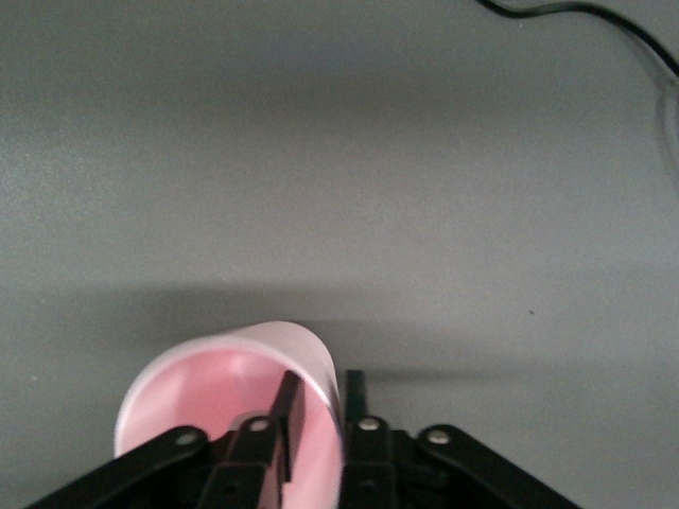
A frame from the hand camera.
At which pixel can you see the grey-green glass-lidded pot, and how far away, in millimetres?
I don't see any grey-green glass-lidded pot in this image.
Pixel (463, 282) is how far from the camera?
It's roughly 221 mm from the lens.
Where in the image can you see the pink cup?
(203, 387)
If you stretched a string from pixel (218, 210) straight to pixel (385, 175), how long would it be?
The distance is about 89 mm.
